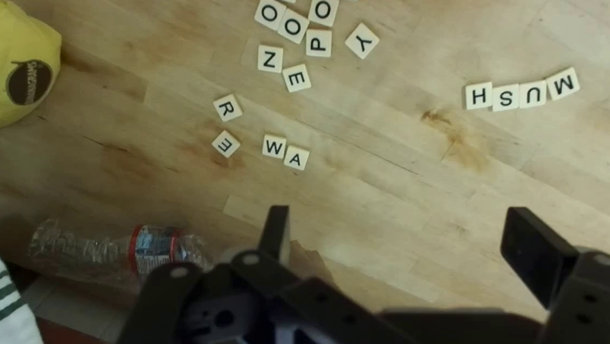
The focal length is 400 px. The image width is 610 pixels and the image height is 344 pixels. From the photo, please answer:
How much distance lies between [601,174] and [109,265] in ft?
1.399

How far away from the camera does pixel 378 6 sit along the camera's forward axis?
28.0cm

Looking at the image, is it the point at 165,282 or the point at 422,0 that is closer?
the point at 165,282

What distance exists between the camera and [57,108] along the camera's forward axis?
14.06 inches

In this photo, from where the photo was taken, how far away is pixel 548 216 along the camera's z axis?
338mm

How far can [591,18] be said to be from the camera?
10.38 inches

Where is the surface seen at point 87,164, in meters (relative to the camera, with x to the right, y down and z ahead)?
(-0.204, -0.007, 0.382)

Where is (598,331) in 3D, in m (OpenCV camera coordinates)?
(0.059, 0.032, 0.077)

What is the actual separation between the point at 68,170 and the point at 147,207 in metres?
0.080

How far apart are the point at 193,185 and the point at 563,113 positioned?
1.035ft

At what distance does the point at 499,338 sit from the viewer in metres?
0.085

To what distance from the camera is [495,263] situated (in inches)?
14.55

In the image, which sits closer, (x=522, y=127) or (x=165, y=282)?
(x=165, y=282)

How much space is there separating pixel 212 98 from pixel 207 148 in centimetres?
4.7

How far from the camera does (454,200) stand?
0.344m

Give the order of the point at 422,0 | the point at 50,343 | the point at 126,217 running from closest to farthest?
the point at 422,0 < the point at 50,343 < the point at 126,217

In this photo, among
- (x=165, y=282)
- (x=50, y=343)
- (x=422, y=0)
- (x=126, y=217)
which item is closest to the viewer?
(x=165, y=282)

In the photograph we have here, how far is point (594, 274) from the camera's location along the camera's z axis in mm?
104

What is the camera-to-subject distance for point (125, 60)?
326 millimetres

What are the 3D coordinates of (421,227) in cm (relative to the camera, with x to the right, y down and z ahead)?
(10.8, 5.1, 36.3)

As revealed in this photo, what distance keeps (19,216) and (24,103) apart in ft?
0.520

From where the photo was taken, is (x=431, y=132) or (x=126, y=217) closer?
(x=431, y=132)

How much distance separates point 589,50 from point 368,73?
0.503 feet
